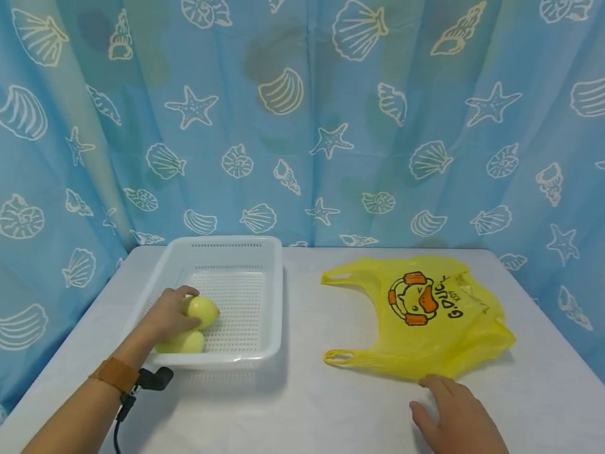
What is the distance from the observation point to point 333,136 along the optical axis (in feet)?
2.274

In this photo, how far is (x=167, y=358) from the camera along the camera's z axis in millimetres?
500

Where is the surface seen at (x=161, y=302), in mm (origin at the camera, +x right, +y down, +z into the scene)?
(-242, 143, 524)

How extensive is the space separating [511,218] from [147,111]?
913 millimetres

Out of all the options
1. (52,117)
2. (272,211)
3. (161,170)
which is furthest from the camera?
(272,211)

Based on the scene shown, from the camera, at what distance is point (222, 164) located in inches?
28.21

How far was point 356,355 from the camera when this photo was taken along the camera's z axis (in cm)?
57.4

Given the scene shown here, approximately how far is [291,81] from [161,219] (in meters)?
0.505

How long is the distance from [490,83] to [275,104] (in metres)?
0.423

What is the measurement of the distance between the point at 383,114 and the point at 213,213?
47.6cm

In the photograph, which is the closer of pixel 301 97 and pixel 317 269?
pixel 301 97

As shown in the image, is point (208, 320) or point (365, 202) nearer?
point (208, 320)

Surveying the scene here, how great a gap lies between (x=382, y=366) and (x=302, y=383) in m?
0.144

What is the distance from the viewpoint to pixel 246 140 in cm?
69.1

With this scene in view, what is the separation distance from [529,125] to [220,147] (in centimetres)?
66.6

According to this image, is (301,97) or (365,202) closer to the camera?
(301,97)

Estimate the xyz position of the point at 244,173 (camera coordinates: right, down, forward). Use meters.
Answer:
(-0.138, -0.142, 0.737)

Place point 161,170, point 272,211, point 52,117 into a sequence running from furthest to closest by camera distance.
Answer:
point 272,211, point 161,170, point 52,117

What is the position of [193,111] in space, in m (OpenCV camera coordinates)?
(-0.225, -0.263, 0.633)

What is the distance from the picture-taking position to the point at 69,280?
618mm

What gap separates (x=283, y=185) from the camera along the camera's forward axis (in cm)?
75.8

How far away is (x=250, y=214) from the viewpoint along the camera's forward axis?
812 mm

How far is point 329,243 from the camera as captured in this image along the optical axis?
0.879 meters
